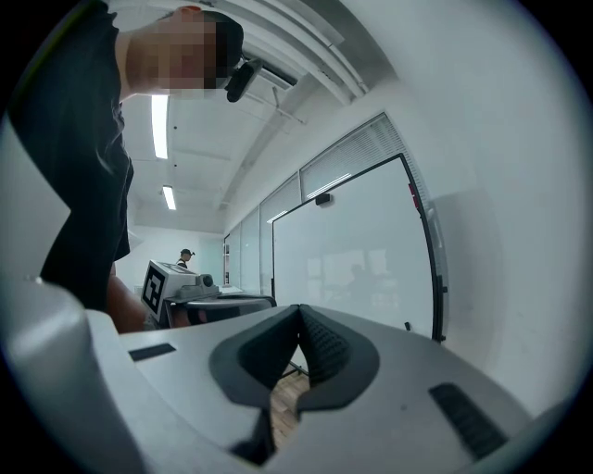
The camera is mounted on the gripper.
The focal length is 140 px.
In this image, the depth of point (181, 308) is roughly 13.1 cm.
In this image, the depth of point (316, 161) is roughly 153.9 cm.
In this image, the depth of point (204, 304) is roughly 13.1 cm.
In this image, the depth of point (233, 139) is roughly 239.5 cm.
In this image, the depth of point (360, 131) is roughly 107.8 cm.
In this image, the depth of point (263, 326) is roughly 6.8 cm.
